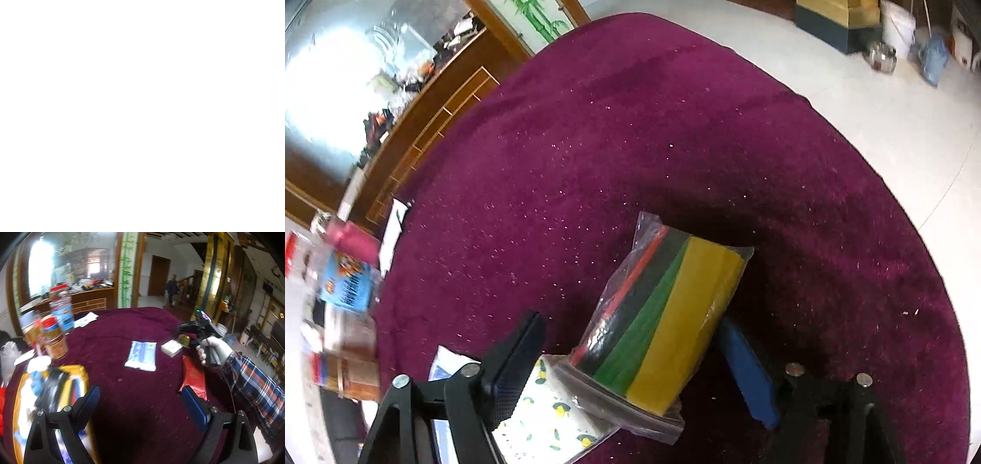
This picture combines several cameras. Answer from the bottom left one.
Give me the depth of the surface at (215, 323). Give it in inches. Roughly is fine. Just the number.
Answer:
76
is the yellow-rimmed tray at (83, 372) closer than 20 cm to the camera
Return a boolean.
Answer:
false
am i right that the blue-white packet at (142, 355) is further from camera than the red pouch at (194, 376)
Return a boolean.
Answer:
true
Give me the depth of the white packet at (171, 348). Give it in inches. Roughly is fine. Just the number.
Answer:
15
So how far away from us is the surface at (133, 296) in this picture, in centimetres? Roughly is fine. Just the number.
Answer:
127
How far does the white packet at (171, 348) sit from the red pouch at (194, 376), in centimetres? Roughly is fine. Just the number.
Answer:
14
